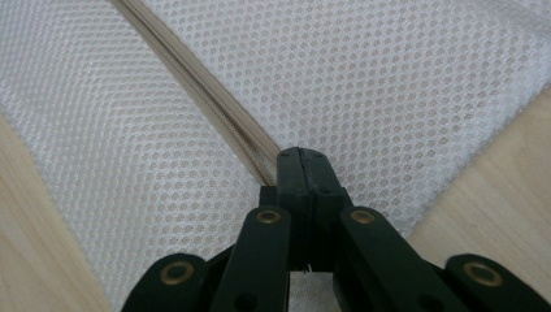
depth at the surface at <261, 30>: 5.0 inches
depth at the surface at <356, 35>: 4.7 inches
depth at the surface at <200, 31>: 5.1 inches
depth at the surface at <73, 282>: 4.4 inches
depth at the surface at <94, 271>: 4.4 inches
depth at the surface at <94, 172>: 4.8 inches
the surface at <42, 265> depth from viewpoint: 4.6 inches
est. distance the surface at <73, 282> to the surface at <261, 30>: 5.2 inches
